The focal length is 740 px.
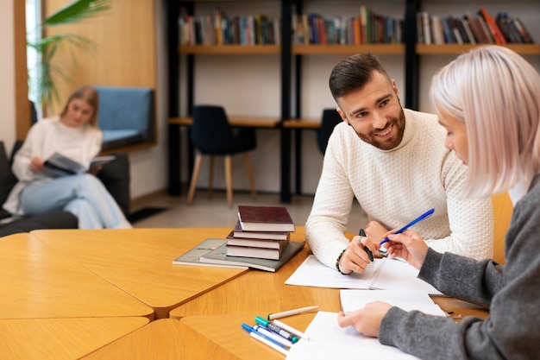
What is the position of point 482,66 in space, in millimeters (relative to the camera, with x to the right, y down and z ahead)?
(323, -172, 1118)

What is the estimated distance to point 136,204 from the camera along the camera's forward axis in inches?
249

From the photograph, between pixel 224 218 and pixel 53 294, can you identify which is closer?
pixel 53 294

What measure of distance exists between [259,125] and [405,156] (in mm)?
4317

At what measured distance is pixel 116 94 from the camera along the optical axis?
631 cm

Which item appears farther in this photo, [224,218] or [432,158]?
[224,218]

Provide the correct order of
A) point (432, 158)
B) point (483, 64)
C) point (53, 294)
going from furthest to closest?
1. point (432, 158)
2. point (53, 294)
3. point (483, 64)

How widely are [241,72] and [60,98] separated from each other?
172 cm

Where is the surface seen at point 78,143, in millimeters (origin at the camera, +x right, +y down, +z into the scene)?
(-1220, -230, 4672)

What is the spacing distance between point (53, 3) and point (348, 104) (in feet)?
15.3

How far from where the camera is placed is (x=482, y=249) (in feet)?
6.00

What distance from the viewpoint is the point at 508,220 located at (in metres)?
2.18

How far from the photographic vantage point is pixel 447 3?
634 cm

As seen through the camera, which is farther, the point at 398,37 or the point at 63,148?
the point at 398,37

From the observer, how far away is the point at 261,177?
700 cm

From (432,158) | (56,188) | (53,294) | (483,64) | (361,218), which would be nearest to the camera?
(483,64)

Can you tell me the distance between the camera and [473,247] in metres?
1.83

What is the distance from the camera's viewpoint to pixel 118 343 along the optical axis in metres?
1.33

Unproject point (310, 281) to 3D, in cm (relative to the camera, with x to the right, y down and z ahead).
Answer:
(10, 24, 171)

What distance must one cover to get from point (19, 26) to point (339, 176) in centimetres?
305

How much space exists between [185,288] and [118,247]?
18.3 inches

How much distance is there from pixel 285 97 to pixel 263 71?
0.54 metres

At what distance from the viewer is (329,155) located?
7.02 feet
